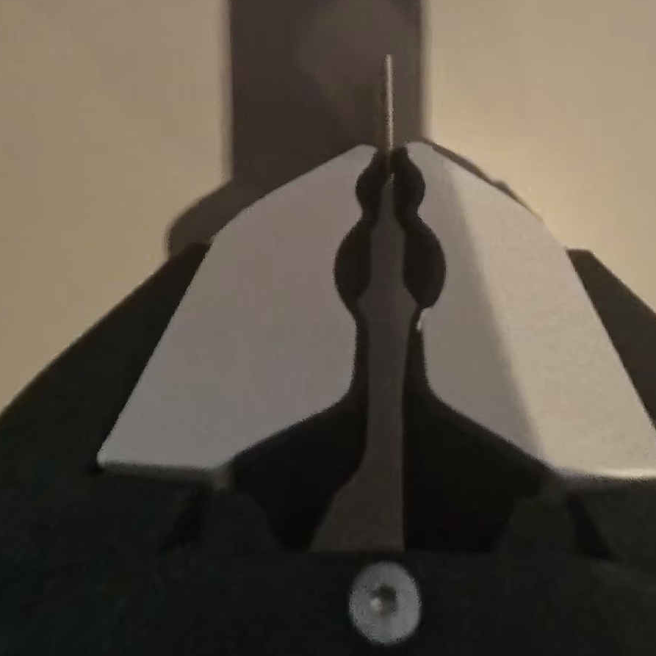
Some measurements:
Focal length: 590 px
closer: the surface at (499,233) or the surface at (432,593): the surface at (432,593)
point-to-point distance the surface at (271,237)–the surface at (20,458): 4 cm
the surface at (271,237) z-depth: 10 cm
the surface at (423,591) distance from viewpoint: 6 cm
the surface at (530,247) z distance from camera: 9 cm
